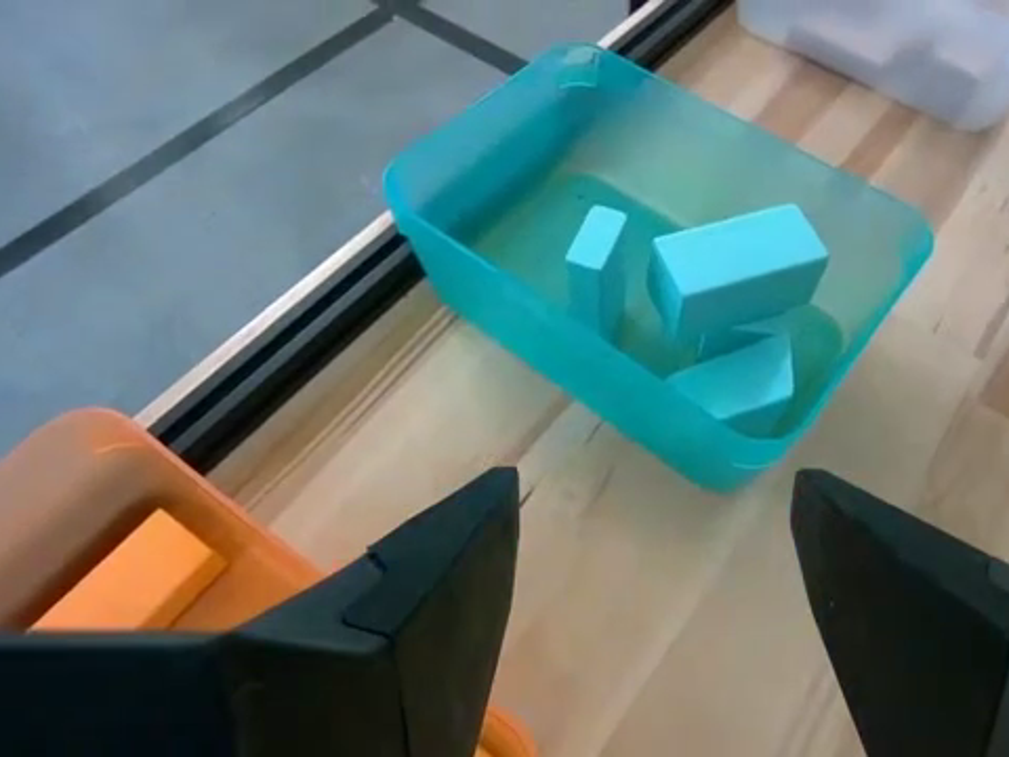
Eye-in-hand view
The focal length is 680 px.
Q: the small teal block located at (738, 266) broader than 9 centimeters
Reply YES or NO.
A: NO
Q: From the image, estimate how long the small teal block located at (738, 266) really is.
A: 6.5 centimeters
